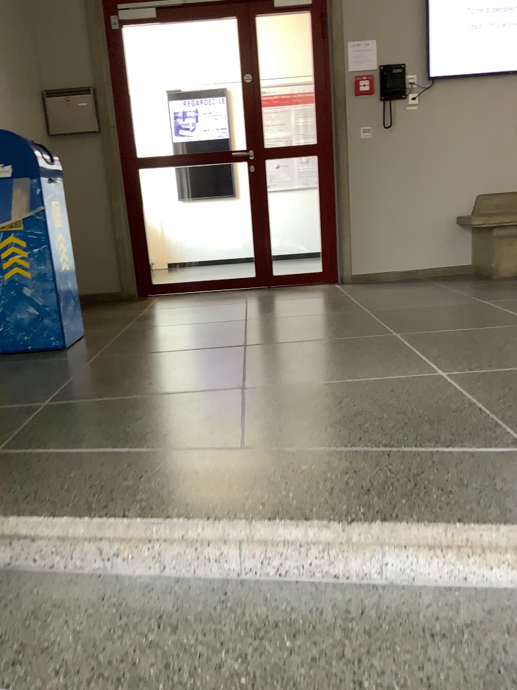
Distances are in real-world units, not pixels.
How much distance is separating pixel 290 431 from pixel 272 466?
229mm

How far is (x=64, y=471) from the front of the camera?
1.51m

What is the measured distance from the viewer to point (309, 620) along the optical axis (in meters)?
1.14

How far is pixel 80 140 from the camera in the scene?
443cm

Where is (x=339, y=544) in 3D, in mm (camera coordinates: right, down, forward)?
(177, 447, 1240)

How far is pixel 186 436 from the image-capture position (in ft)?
5.52

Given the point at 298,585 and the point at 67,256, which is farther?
the point at 67,256

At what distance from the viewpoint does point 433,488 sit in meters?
1.27

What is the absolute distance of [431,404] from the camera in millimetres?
1799

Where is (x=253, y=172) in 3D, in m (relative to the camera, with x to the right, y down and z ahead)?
(-0.03, -1.31, 4.55)

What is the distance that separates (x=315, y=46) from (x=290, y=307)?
6.79 ft

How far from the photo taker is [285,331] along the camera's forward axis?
301 centimetres

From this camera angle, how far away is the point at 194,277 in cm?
489

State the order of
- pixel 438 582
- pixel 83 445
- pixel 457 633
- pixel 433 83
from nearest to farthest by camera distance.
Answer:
pixel 457 633
pixel 438 582
pixel 83 445
pixel 433 83

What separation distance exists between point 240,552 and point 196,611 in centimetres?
16

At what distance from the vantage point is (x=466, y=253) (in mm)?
4625

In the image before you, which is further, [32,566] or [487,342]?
[487,342]

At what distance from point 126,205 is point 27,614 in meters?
3.78

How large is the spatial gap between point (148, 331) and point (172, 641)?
2.34 metres

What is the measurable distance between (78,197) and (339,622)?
13.5 ft

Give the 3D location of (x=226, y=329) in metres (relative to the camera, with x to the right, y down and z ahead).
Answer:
(-0.17, -0.05, 3.21)

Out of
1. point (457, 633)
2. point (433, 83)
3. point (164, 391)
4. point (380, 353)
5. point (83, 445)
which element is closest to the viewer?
point (457, 633)

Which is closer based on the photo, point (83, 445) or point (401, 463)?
point (401, 463)
